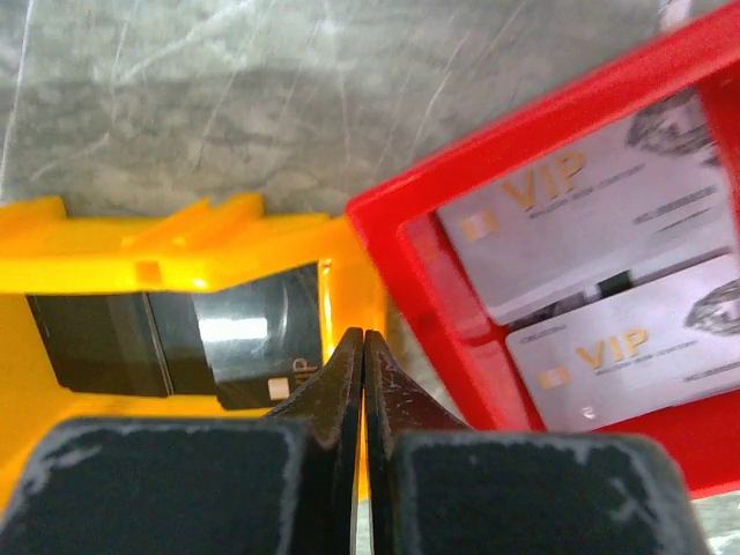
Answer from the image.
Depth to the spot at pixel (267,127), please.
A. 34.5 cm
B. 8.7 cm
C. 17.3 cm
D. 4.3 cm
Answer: C.
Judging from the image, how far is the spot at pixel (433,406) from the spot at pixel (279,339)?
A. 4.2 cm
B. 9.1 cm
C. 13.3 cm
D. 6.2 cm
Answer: C.
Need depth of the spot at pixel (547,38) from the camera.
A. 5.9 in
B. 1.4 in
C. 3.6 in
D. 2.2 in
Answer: A.
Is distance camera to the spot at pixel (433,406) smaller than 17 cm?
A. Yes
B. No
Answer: A.
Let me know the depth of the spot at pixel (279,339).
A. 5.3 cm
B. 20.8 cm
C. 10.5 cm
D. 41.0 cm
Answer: B.
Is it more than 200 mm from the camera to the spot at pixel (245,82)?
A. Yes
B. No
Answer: B.
